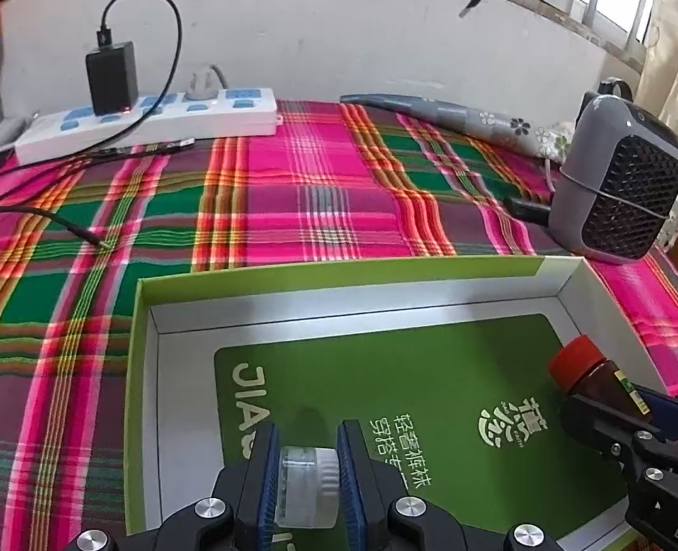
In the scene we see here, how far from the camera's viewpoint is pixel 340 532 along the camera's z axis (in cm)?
11.2

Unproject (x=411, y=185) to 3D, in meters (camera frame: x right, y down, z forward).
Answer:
(0.057, -0.072, 0.297)

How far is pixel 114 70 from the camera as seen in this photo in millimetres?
265

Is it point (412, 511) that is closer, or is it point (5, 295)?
point (412, 511)

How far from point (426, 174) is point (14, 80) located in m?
0.576

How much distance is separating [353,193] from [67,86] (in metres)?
0.474

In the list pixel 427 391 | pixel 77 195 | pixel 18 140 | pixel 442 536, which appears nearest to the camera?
pixel 442 536

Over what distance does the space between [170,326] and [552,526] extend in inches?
7.40

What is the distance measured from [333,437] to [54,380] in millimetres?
126

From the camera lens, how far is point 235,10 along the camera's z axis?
1.369ft

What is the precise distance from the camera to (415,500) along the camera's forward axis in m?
0.074

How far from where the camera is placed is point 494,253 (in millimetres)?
250

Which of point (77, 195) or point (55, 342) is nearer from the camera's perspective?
point (55, 342)

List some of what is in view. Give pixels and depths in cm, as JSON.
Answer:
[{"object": "open box", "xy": [145, 346], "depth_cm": 13.3}, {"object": "white ribbed cap", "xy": [306, 487], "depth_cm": 9.8}]

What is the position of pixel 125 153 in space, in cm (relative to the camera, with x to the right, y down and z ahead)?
(-17.8, -11.2, 28.7)

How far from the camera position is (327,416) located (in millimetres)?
144

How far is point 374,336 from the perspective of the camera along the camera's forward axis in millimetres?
177

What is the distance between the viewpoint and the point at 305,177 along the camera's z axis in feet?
0.909
